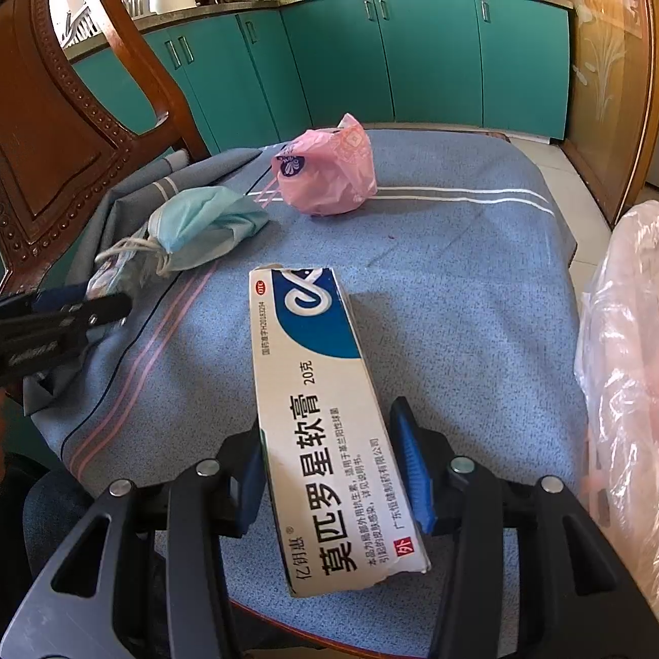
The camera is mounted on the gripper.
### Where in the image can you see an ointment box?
(321, 406)

